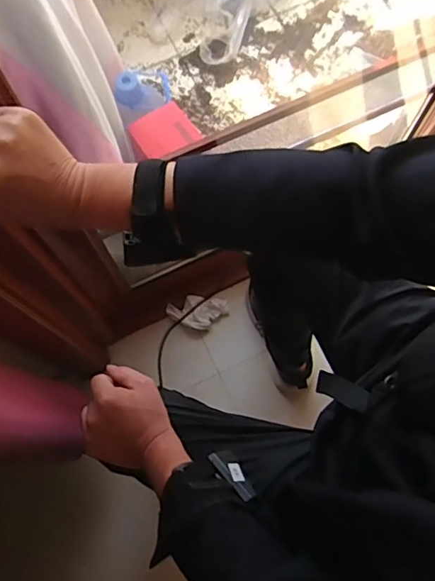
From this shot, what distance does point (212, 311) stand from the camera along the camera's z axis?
3.878 feet

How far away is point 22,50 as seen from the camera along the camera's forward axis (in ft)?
2.076

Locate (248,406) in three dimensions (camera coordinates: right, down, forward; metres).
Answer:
(0.070, 0.263, 1.155)

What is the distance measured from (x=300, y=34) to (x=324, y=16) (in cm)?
11.4

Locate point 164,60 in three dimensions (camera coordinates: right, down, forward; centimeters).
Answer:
(-14.5, -63.4, 147.7)

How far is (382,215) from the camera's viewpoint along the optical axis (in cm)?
37.1

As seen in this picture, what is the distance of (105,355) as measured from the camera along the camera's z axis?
1.120 m

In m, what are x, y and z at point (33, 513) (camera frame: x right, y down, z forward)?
(-0.420, 0.510, 1.159)

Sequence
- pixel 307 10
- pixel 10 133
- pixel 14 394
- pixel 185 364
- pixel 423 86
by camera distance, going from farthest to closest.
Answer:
pixel 307 10 → pixel 423 86 → pixel 185 364 → pixel 14 394 → pixel 10 133

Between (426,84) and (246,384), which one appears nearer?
(246,384)

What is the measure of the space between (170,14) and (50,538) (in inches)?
55.34

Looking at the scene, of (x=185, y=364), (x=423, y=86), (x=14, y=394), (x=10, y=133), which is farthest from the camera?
(x=423, y=86)

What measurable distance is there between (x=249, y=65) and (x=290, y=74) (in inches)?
4.54

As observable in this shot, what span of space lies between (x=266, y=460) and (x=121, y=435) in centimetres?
16.7

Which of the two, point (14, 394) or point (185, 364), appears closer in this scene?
point (14, 394)

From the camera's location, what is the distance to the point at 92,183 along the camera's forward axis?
0.440m

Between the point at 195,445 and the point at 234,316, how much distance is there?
2.067ft

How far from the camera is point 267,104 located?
1.412m

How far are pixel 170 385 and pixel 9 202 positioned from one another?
75.4 cm

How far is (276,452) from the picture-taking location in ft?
1.957

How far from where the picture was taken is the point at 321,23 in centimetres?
149.8

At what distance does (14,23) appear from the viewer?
0.607m
